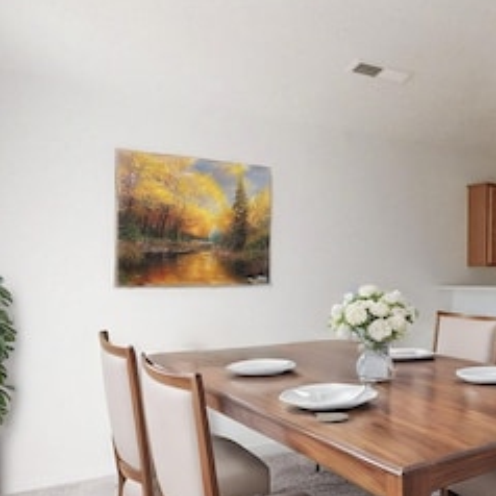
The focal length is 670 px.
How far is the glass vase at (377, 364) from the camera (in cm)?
260.2
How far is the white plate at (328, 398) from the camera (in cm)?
221.9
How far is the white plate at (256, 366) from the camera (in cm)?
275.0
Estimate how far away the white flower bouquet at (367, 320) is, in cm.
254.1
